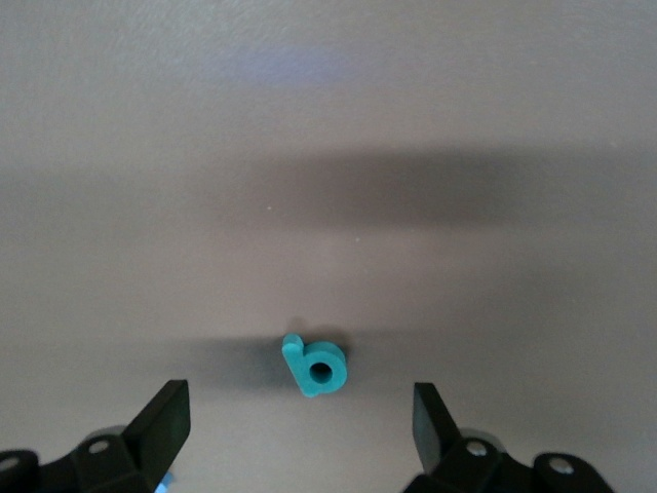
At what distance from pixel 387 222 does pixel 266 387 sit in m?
0.101

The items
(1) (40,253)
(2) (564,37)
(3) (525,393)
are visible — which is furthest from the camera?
(3) (525,393)

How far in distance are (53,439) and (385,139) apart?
0.744ft

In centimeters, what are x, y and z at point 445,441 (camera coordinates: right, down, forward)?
(3.3, 5.5, 11.3)

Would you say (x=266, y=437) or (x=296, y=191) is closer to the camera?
(x=296, y=191)

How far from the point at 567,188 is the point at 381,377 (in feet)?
0.380

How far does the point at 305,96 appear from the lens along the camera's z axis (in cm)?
14.8

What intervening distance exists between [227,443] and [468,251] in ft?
0.511

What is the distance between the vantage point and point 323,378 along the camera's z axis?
0.185 m

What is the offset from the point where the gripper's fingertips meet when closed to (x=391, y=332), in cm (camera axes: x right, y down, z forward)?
(3.9, -2.1, 1.8)

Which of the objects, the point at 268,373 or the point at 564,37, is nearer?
the point at 564,37

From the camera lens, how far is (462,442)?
0.109 metres

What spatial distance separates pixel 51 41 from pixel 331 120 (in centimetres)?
10.6

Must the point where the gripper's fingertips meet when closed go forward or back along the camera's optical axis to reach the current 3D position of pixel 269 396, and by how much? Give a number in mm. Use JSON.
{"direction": "forward", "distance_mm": 32}

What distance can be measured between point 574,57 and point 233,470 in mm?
246

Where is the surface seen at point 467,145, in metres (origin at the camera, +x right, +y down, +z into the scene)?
(0.053, -0.040, 0.153)

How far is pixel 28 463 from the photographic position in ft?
0.325

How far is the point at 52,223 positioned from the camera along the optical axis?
16.8cm

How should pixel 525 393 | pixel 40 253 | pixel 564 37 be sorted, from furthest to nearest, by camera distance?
pixel 525 393, pixel 40 253, pixel 564 37

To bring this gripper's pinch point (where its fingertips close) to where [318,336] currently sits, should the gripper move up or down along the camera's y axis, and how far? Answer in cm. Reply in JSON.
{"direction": "up", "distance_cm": 1.9}

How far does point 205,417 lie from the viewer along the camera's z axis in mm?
201

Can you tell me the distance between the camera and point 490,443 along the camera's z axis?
0.106m

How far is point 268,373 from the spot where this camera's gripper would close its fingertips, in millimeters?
34

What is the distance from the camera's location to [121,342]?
18.7 cm

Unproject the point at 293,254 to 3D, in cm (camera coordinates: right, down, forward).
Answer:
(-1.6, 0.3, 17.0)

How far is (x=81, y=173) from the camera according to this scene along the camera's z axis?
0.525 feet

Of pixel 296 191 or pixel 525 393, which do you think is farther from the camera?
pixel 525 393
